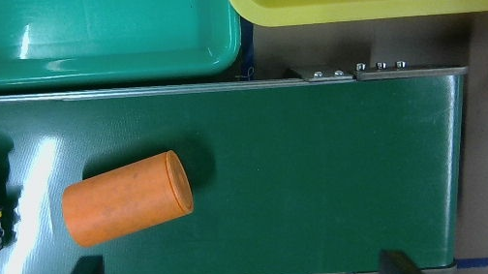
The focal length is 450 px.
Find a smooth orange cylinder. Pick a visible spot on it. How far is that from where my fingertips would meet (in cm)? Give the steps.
Where the fingertips would meet: pixel (238, 262), depth ≈ 16.0 cm
Smooth orange cylinder: pixel (146, 193), depth ≈ 30.3 cm
Ahead = object depth - fingertip depth = 30.3 - 16.0 = 14.3 cm
Right of the fingertips ≈ -5.1 cm
Down from the fingertips ≈ 0.4 cm
Distance = sqrt(ahead^2 + right^2 + down^2) = sqrt(14.3^2 + (-5.1)^2 + 0.4^2) = 15.2 cm
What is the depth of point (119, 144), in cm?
33.0
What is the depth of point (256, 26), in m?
0.377
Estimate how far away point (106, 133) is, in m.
0.328
